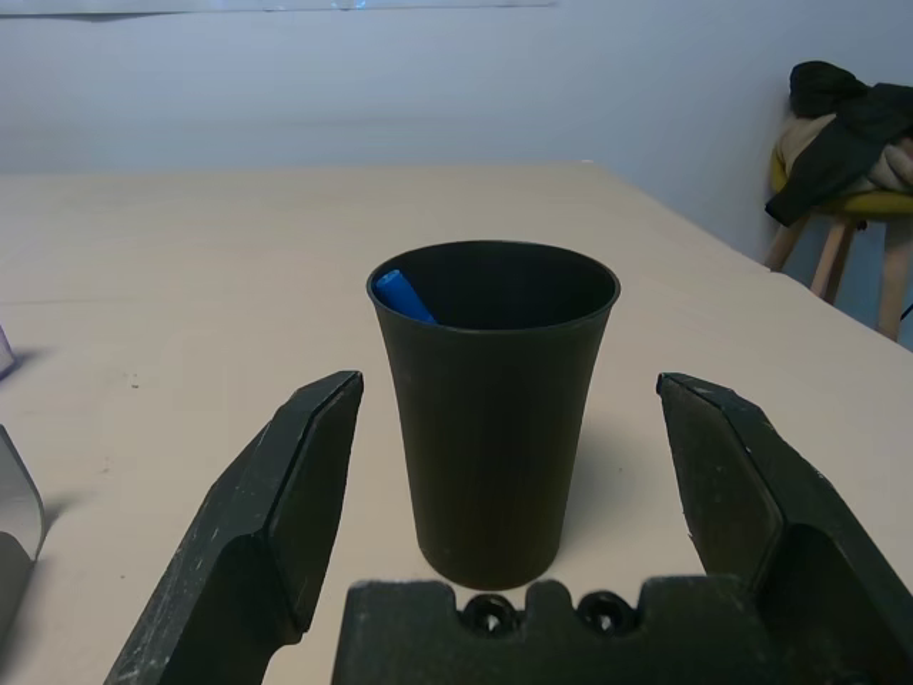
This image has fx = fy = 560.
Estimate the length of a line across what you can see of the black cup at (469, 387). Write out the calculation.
Physical size ≈ 13.2 cm
Opposite edges: (428, 562), (504, 241)
Size in the image = √((504 - 428)² + (562 - 241)²) = 330 px
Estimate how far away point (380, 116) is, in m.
1.270
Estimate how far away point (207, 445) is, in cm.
29.4
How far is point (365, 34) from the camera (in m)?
1.190
